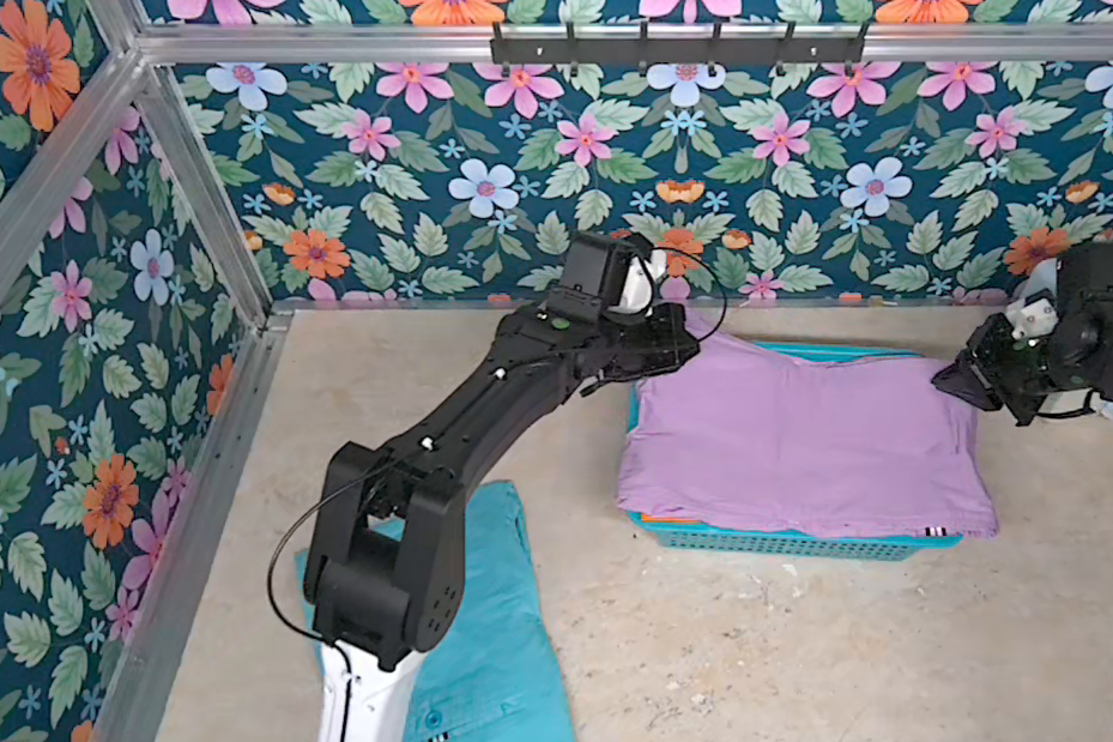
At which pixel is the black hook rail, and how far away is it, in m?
(570, 50), 0.943 m
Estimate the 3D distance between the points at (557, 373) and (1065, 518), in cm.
65.9
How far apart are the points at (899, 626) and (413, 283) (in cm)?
77.9
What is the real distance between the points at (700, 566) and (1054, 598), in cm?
38.6
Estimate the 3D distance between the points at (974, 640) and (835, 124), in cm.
60.9
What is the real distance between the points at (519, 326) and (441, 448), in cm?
16.7
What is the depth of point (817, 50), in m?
0.939
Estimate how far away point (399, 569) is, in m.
0.569
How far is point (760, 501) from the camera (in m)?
0.891
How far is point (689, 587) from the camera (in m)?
0.964
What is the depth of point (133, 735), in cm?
87.8
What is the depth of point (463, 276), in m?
1.230
